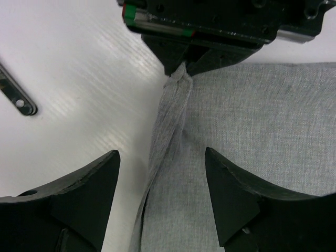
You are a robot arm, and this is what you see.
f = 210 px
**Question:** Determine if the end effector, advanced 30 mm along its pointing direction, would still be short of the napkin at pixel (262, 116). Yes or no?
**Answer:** yes

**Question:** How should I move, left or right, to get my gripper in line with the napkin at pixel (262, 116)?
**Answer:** right

